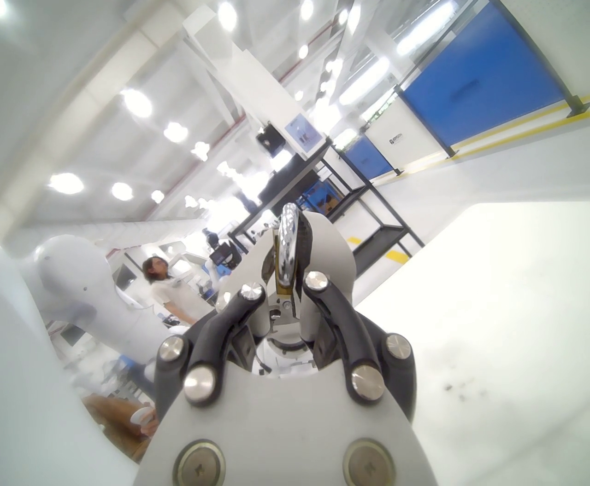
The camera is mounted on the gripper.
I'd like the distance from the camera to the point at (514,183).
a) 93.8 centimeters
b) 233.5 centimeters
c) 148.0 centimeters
c)
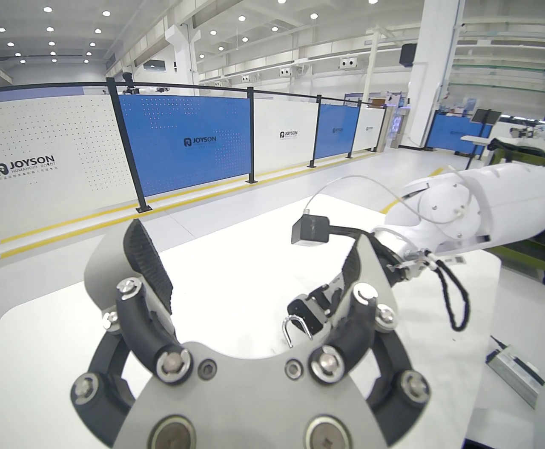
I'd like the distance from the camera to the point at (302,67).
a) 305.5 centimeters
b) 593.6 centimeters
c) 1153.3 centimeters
b)
